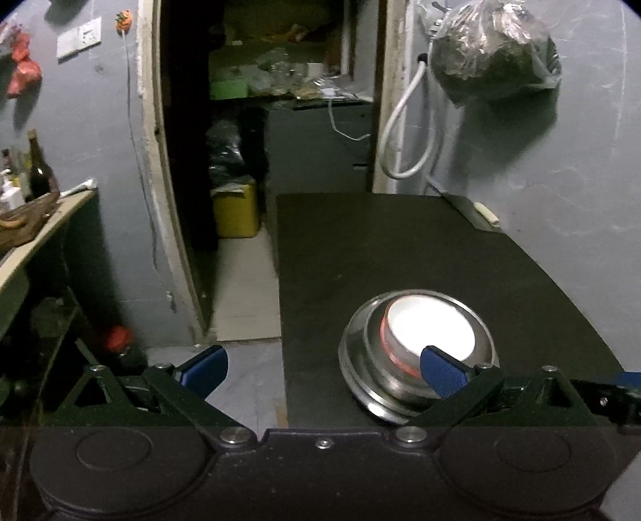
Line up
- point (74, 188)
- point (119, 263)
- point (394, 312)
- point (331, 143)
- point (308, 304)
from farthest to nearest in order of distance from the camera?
point (331, 143) > point (119, 263) > point (74, 188) > point (308, 304) > point (394, 312)

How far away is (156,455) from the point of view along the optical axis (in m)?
0.045

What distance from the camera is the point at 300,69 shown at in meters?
1.614

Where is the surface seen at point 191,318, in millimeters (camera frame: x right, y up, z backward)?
(-517, -179, -1082)

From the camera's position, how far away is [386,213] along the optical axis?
571 millimetres

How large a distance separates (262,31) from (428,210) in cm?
168.7

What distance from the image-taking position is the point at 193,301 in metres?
1.048

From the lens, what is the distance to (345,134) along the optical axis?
1.115 metres

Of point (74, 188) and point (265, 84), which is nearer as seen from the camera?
point (74, 188)

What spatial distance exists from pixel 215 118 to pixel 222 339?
4.425 feet

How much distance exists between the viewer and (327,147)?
113.3 centimetres

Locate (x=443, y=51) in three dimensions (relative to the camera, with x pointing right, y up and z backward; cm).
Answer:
(22.0, 40.7, -40.5)

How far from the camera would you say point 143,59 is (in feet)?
1.761

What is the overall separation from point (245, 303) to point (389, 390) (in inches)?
48.47

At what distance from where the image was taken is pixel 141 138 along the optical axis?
26.24 inches

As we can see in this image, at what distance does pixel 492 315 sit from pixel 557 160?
31.3cm

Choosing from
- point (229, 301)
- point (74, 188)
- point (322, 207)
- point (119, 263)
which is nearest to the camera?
point (322, 207)

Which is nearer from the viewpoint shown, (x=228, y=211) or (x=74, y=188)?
(x=74, y=188)

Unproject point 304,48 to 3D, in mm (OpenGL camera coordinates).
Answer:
(-125, 1450, -1532)

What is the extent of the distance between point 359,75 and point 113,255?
1.440 m

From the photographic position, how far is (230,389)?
101.3 centimetres

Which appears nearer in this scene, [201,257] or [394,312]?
[394,312]

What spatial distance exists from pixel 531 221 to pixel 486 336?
1.213 feet
